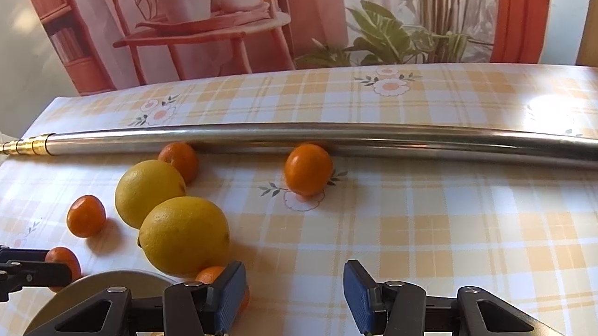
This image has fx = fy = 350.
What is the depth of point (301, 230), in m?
0.250
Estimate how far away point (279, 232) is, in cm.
25.3
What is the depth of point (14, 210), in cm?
33.4
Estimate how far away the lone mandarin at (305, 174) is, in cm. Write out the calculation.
Actual size ≈ 3.9 cm
Endpoints: (293, 192), (323, 148)
Apparent size = sqrt((323 - 293)^2 + (192 - 148)^2) = 53 px
Distance = focal length * actual size / apparent size = 350 * 3.9 / 53 = 25.8 cm
